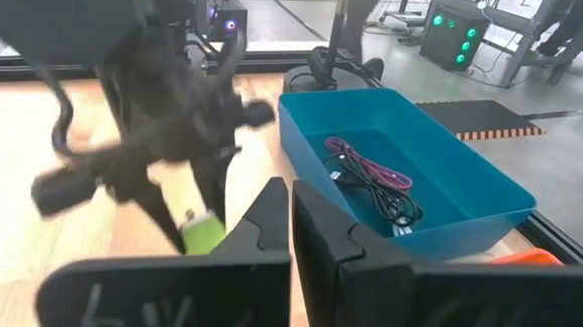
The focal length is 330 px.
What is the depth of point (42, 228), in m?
0.32
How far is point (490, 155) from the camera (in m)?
2.10
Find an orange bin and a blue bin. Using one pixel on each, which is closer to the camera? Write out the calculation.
Orange bin: at (531, 254), depth ≈ 26.6 cm
Blue bin: at (475, 204), depth ≈ 36.8 cm
Comparison: 26.6 < 36.8
Closer: orange bin
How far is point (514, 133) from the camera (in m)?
2.35
